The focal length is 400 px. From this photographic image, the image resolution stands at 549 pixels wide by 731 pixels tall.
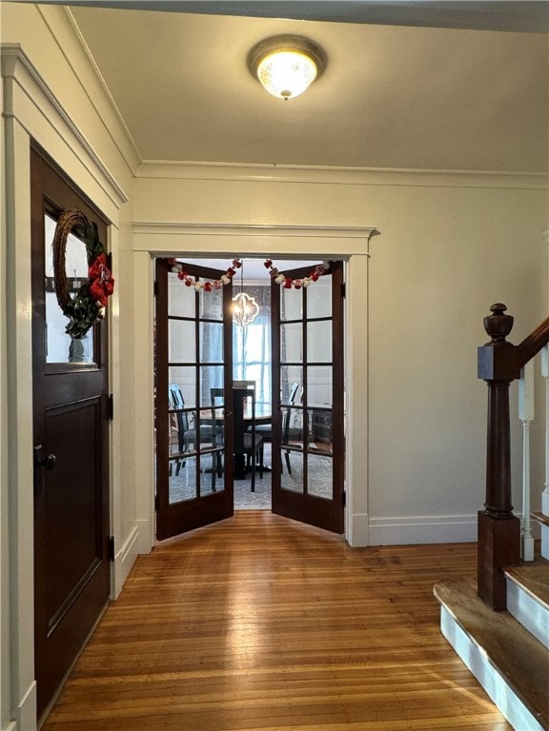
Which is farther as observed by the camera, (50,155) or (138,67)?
(138,67)

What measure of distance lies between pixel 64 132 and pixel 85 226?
390 mm

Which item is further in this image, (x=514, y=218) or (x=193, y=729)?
(x=514, y=218)

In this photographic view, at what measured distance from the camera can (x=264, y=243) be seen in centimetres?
290

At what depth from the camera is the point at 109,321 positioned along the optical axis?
7.32ft

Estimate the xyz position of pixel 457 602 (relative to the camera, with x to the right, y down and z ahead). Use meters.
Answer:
(0.85, 1.10, 1.88)

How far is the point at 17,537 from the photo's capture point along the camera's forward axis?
1.29 m

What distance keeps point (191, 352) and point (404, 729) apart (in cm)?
254

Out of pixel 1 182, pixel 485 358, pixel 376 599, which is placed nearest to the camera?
pixel 1 182

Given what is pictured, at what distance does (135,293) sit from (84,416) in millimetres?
1184

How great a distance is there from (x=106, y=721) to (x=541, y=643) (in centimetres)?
168

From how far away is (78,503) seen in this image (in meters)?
1.86

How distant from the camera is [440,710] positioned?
1547 mm

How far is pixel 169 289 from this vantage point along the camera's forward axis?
3.10 m

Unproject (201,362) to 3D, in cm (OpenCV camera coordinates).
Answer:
(-59, -3, 329)

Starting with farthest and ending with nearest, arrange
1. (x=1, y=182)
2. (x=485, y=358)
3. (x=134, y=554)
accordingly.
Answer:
(x=134, y=554)
(x=485, y=358)
(x=1, y=182)

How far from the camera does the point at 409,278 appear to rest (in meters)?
2.99

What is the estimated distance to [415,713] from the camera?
5.03 feet

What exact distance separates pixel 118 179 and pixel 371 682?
9.53ft

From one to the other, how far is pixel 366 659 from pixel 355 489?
1219 millimetres

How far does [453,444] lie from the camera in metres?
3.03

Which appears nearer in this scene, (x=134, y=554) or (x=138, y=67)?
(x=138, y=67)

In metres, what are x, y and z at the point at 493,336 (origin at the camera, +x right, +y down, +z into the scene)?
(1.00, -0.13, 1.86)
